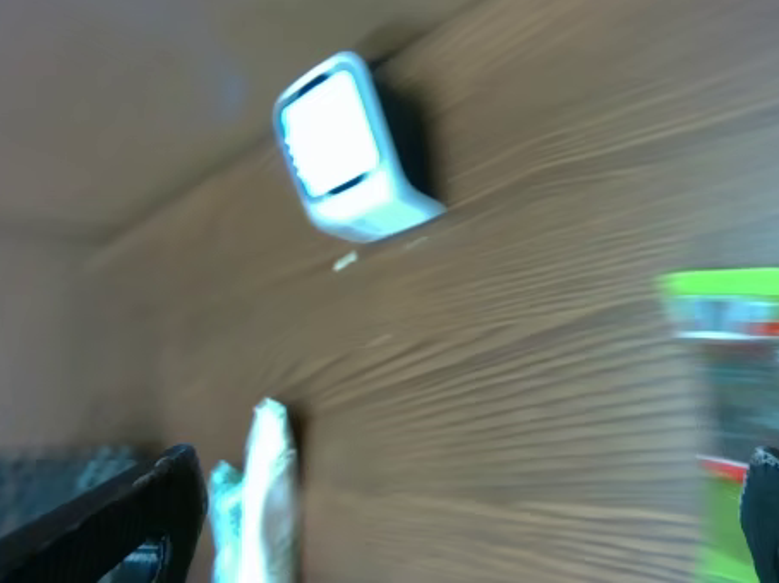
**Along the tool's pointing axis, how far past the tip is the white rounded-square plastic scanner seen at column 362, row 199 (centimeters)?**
33.0

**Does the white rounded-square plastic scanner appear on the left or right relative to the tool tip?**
left

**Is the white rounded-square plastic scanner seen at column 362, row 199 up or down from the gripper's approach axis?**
down

